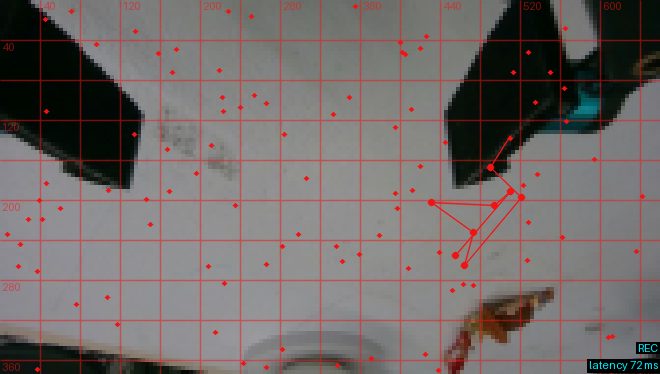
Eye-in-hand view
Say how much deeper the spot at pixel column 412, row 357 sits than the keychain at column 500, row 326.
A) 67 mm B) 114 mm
B)
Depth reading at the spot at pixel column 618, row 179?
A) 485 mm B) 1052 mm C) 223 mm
C)
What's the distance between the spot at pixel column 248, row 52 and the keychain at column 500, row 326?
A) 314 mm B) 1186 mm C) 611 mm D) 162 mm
A)
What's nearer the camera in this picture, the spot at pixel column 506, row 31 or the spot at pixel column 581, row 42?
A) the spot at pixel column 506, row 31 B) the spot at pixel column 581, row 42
A)
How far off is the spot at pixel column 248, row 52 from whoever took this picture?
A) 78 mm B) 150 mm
B)
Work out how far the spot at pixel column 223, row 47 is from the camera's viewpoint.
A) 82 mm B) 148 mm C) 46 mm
B)
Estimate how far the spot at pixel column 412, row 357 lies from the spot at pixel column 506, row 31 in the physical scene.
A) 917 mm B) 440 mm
B)
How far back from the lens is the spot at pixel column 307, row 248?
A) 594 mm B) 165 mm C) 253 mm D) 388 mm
C)
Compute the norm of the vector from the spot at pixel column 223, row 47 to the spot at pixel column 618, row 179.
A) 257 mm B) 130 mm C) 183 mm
A)
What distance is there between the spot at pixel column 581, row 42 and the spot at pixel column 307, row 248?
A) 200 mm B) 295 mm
A)
